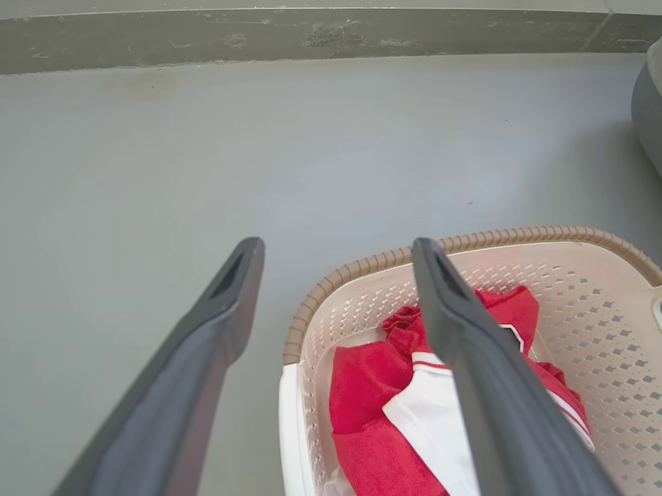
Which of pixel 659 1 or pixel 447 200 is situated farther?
pixel 659 1

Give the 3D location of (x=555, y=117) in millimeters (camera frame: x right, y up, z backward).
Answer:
(317, 184, -519)

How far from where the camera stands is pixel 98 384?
0.322 m

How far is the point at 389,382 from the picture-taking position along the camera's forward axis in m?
0.297

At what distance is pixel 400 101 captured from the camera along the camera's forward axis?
496 millimetres

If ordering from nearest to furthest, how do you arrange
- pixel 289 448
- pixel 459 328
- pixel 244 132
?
pixel 459 328 → pixel 289 448 → pixel 244 132

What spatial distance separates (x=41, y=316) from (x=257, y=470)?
0.241 m

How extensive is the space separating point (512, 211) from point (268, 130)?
1.014 feet

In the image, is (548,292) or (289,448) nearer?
(289,448)

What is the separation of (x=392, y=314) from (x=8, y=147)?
45.8cm

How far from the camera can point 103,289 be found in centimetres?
35.4

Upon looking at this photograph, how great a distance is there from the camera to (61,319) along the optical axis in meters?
0.338

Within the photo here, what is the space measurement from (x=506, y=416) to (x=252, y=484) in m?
0.310

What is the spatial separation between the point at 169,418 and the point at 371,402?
0.257 m

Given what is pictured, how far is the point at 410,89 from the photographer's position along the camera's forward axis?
0.508m

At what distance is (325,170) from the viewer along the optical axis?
438 millimetres

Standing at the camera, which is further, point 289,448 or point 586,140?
point 586,140

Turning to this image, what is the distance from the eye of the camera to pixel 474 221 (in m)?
0.433

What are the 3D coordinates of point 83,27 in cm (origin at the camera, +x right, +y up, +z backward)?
(-28.9, 25.8, -40.9)

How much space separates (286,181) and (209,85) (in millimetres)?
176

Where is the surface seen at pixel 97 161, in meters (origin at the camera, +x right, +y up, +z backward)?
(-0.262, 0.097, -0.407)

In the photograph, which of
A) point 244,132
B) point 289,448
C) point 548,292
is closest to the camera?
point 289,448

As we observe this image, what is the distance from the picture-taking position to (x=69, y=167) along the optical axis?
15.72 inches
